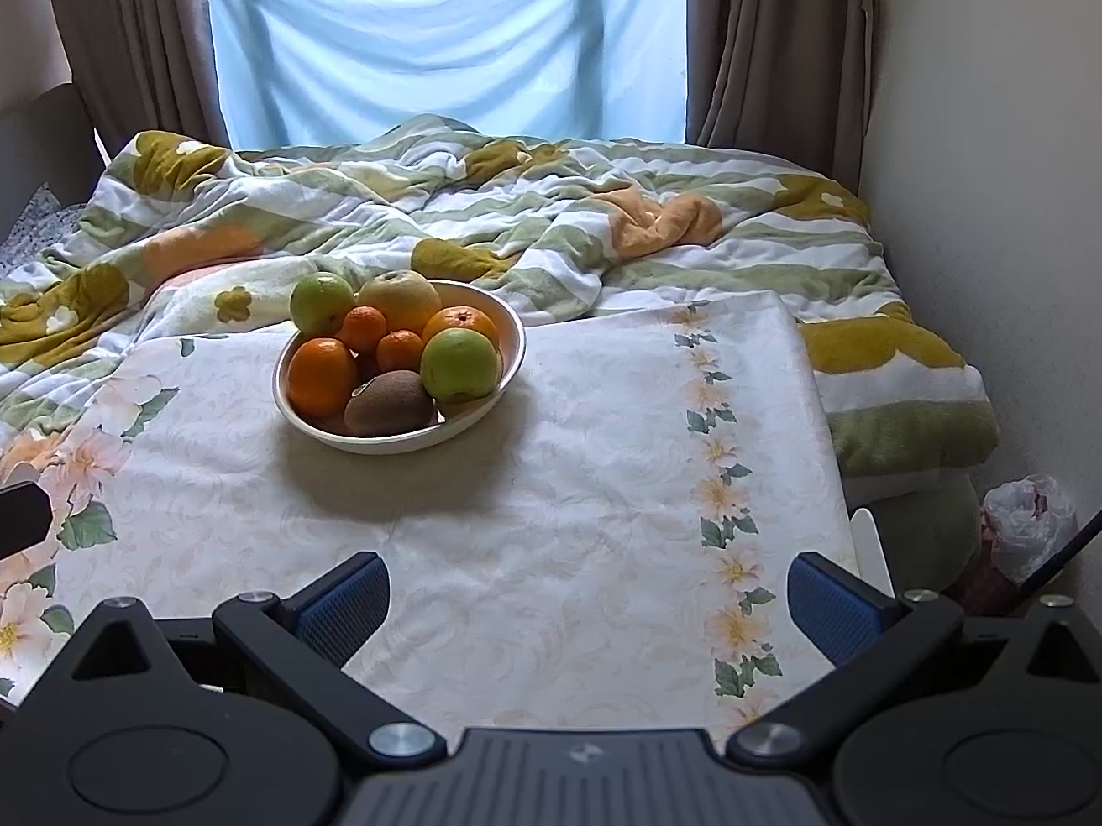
The width of the kiwi is 0.04 metres.
The depth of the flowered cloth is 0.39 metres.
Between the plastic bag and the yellowish round fruit, the one that comes first in depth is the yellowish round fruit.
